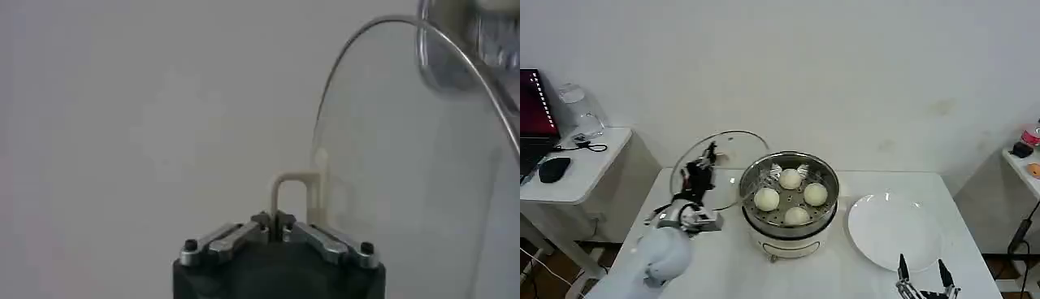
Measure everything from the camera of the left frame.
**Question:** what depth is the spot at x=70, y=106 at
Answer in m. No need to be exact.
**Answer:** approximately 0.45 m

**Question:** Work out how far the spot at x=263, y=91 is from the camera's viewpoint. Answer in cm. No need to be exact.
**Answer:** approximately 45 cm

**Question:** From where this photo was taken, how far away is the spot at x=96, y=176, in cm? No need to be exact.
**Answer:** approximately 45 cm

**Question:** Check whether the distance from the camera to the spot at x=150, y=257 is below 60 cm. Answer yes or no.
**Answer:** yes

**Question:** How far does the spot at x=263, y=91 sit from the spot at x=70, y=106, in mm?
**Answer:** approximately 327 mm

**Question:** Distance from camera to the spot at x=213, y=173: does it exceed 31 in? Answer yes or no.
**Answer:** no

